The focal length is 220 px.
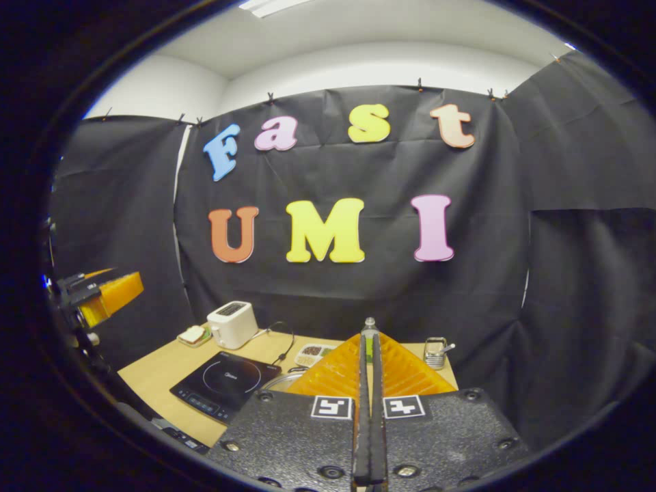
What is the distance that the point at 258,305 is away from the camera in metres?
1.076

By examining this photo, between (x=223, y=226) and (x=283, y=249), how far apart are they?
392 mm

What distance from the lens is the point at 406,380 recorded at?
0.257 ft

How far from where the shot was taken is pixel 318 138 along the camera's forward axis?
3.138 feet

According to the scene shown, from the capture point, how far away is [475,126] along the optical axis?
0.709 metres

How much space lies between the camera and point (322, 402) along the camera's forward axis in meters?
0.063

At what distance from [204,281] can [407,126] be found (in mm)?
1425

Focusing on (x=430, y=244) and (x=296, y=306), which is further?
(x=296, y=306)

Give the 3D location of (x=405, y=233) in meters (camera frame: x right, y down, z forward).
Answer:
(0.320, -0.061, 0.870)

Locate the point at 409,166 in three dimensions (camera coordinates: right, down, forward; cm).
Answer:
(33.7, -39.3, 83.8)

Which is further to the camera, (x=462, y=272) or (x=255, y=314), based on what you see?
(x=255, y=314)

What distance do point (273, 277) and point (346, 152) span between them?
745 mm

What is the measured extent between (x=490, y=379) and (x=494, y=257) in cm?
84.3

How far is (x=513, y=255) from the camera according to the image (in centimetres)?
70.2

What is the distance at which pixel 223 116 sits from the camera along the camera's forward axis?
109.0cm

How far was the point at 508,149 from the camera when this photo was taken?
0.664 metres

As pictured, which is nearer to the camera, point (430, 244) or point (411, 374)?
point (411, 374)
